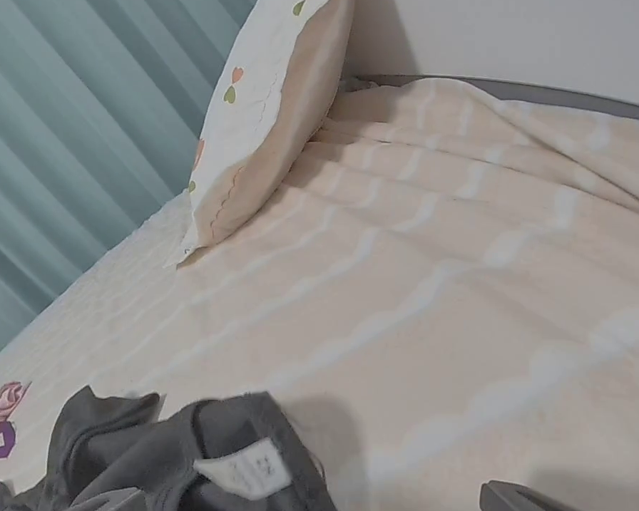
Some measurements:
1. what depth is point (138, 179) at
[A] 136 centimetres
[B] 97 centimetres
A
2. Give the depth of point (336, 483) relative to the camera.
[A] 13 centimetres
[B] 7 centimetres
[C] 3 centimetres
A
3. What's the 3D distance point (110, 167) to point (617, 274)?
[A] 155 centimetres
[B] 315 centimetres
A
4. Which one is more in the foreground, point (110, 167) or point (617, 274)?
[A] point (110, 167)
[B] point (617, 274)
B
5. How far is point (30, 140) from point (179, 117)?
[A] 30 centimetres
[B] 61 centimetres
B
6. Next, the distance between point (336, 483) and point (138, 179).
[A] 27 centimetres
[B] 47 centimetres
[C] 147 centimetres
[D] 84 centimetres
C
